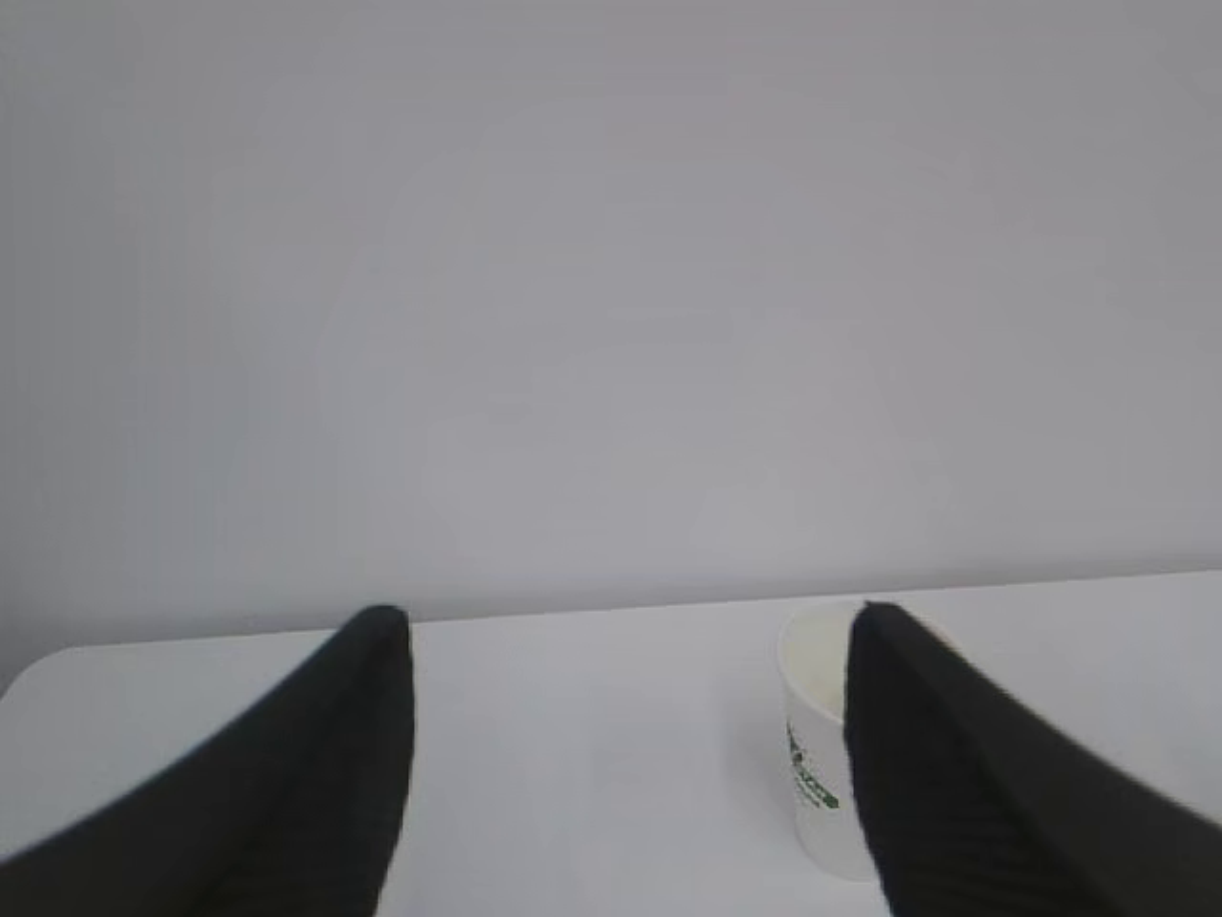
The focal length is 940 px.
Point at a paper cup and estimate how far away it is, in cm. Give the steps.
Position in the image: (823, 765)
Opposite edges: (819, 607), (832, 872)
Apparent span = √((832 − 819)² + (872 − 607)²) = 265 px
Actual span ≈ 12.7 cm
Distance = focal length × actual span ÷ apparent span = 940 × 12.7 ÷ 265 = 45.0 cm
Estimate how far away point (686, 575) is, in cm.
65.1
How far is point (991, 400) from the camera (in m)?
0.585
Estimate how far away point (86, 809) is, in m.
0.514
